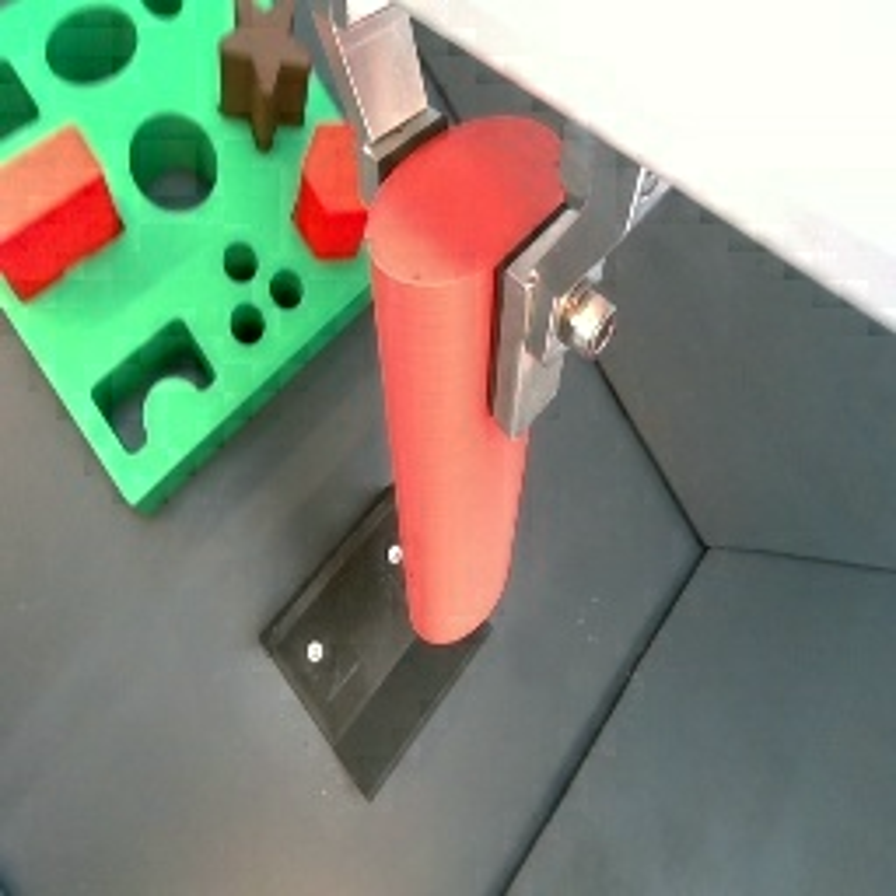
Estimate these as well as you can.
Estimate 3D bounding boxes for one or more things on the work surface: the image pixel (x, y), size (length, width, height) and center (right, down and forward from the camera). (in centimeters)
black rectangular plate: [348, 649]; [11.0, 10.7, 6.3]; [-4.8, 9.7, 36.7] cm

